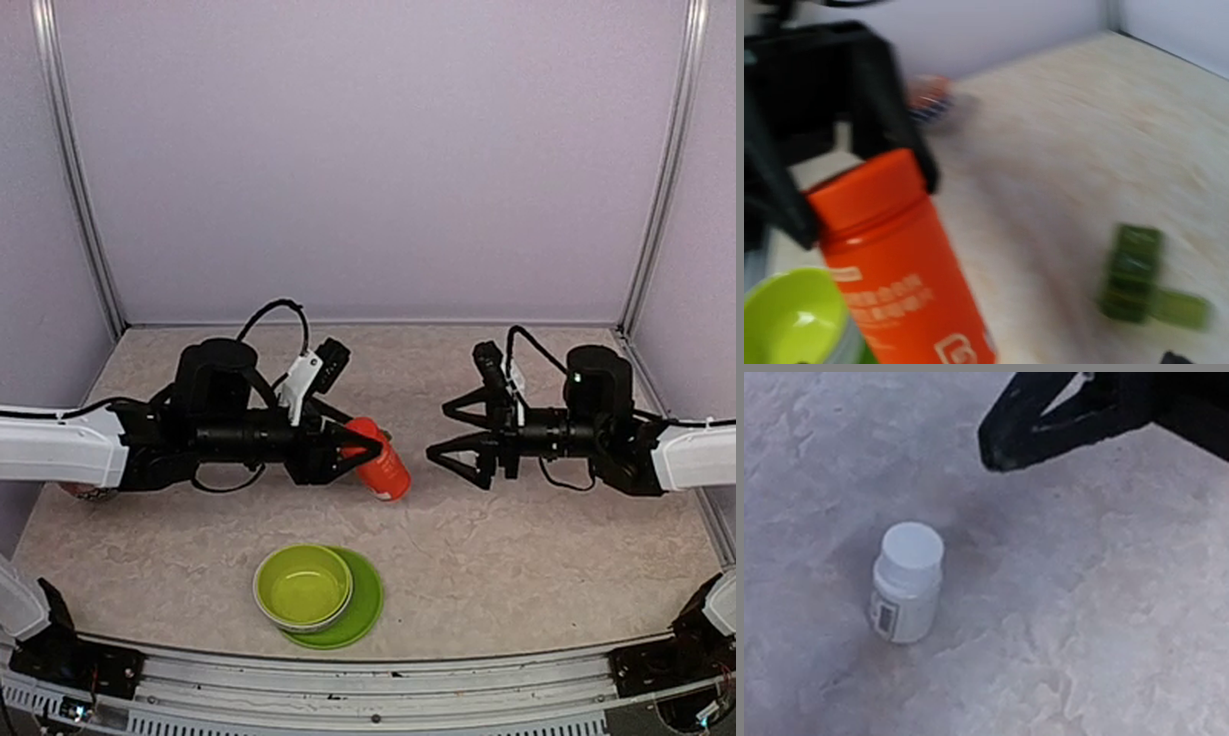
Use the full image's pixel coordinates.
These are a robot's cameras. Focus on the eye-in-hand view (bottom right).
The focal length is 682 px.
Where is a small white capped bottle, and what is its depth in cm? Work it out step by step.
Position in the image: (906, 582)
Edge pixels: (874, 579), (939, 587)
Size in pixels = √((939 - 874)² + (587 - 579)²) = 65 px
Physical size ≈ 3.1 cm
Distance from the camera = focal length × physical size / size in pixels = 682 × 3.1 / 65 = 32.5 cm
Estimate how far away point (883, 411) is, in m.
0.459
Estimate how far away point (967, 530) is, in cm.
40.4
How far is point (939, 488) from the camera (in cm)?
42.2
